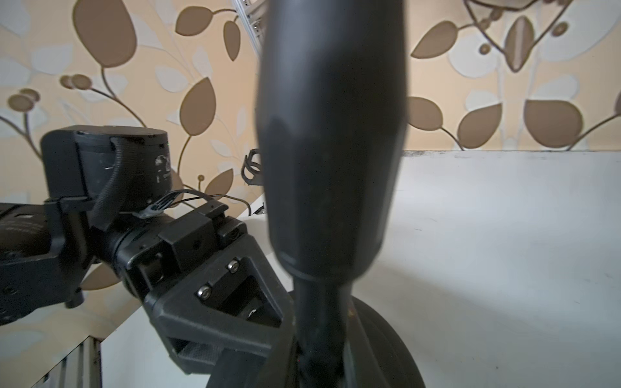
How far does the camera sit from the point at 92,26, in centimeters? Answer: 43.5 centimeters
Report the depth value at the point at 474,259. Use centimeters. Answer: 29.4 centimeters
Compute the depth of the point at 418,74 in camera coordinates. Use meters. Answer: 0.458 meters
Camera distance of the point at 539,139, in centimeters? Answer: 40.1 centimeters
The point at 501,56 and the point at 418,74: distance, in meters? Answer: 0.135 meters
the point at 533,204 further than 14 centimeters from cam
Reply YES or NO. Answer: YES
